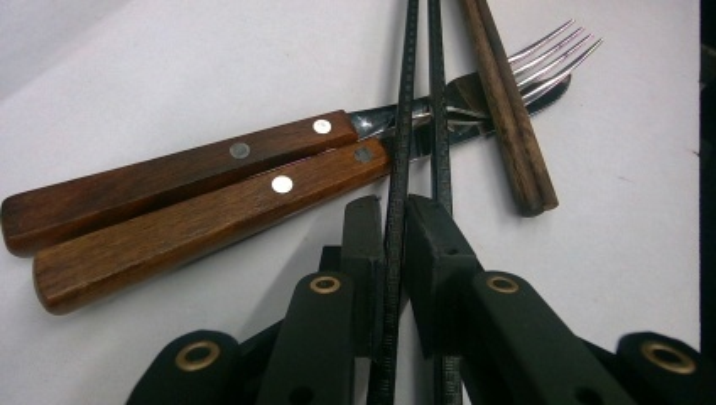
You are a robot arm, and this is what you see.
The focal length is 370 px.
Q: distance from camera to the spot at pixel (117, 316)? Give it in centimetres.
A: The depth is 9.4 centimeters.
Q: How much distance lies between the spot at pixel (117, 316) and the spot at pixel (323, 44), point to point? Give it in centimetres.
A: Around 12.0 centimeters, point to point.
Q: Given the spot at pixel (58, 37) and the spot at pixel (0, 255), return the one closer to the camera.
A: That's the spot at pixel (0, 255).
Q: Estimate the distance that separates the spot at pixel (406, 56) and the spot at pixel (284, 100). Give it in centimetres.
A: I'd say 5.0 centimeters.
